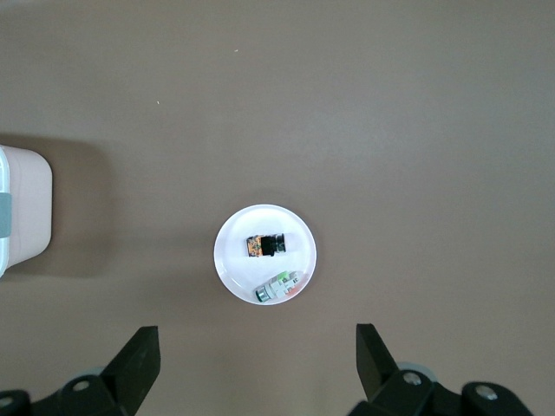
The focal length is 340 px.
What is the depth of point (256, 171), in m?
0.61
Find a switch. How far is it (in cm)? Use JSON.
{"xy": [266, 246], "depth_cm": 58.8}
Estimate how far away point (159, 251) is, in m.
0.63
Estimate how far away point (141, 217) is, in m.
0.62
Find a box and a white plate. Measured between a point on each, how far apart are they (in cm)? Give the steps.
Box: pixel (22, 208), depth: about 51.7 cm
White plate: pixel (232, 269), depth: about 62.3 cm
Difference in the image plane: about 33.4 cm
Depth difference = 62.3 - 51.7 = 10.6 cm
Total distance = sqrt(difference in the image plane^2 + depth difference^2) = sqrt(33.4^2 + 10.6^2) = 35.0 cm
